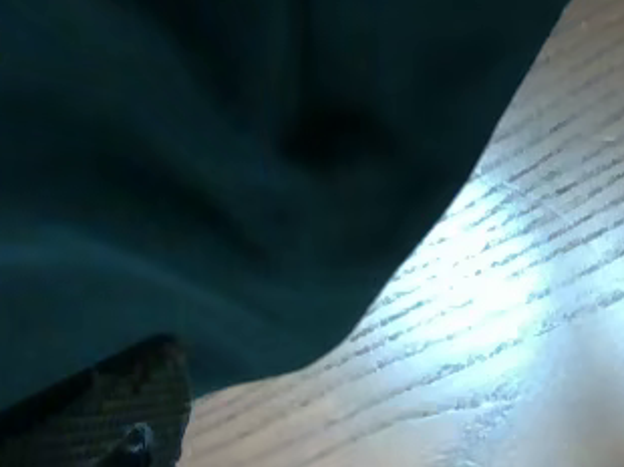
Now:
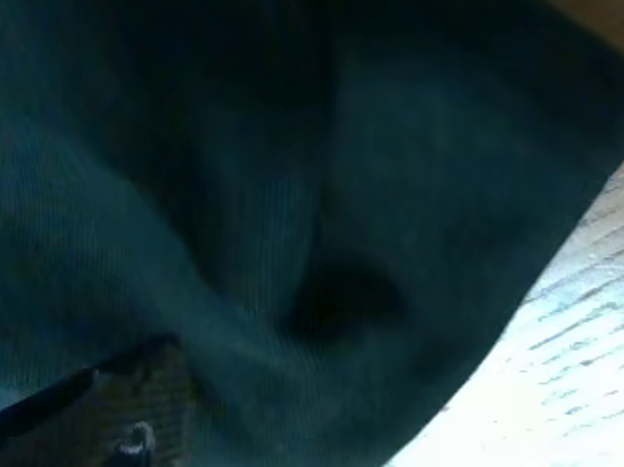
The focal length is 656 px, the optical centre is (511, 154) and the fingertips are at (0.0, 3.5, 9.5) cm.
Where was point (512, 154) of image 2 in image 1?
out of view
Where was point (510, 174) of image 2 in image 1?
[474, 15]
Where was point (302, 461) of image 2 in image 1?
[313, 275]
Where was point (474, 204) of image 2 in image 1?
[442, 44]
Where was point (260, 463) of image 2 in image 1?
[277, 281]
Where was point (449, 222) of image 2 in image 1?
[422, 63]
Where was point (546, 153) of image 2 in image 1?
out of view
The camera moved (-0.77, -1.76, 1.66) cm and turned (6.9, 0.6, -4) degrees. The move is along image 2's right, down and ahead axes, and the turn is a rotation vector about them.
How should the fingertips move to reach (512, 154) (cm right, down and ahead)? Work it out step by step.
In image 1: out of view, so can't triangulate
Depth ≈ 13.0 cm
Right of the camera = (x − centre x) × depth ÷ focal length = (512 − 511) × 13.0 ÷ 656 = 0.0 cm
Down from the camera = (y − centre y) × depth ÷ focal length = (154 − 154) × 13.0 ÷ 656 = 0.0 cm
From the fingertips = (right, down, depth) − fingertips = (0.0, 0.0, 13.0) − (0.0, 3.5, 9.5) = (0.0, -3.5, 3.5) cm
Between the fingers? no
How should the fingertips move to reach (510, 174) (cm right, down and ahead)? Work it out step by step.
In image 1: (474, 15)
Lens distortion: small
With the camera's turn undone = (474, 15) rotated by (-6.9, -0.6, 4) degrees = (475, 93)
Parallax in y = 93 − 174 = -81 px
Pixels from centre = 93 − 154 = -61 px
Depth = (focal length × move down − pixels from centre × move ahead) ÷ parallax = (656 × (-1.76) − (-61) × 1.66) ÷ (-81) = (-1154.56 − (-101.26)) ÷ (-81) = -1053.3 ÷ (-81) = 13.0 cm
Right of the camera = (x − centre x) × depth ÷ focal length = (510 − 511) × 13.0 ÷ 656 = 0.0 cm
Down from the camera = (y − centre y) × depth ÷ focal length = (174 − 154) × 13.0 ÷ 656 = 0.4 cm
From the fingertips = (right, down, depth) − fingertips = (0.0, 0.4, 13.0) − (0.0, 3.5, 9.5) = (0.0, -3.1, 3.5) cm
Between the fingers? no
